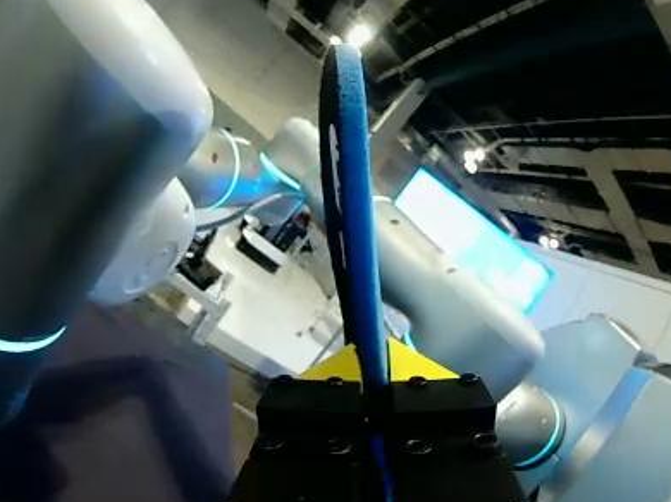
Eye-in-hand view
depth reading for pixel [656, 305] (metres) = 1.76
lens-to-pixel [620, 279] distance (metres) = 2.21
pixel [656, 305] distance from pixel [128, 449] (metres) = 2.82
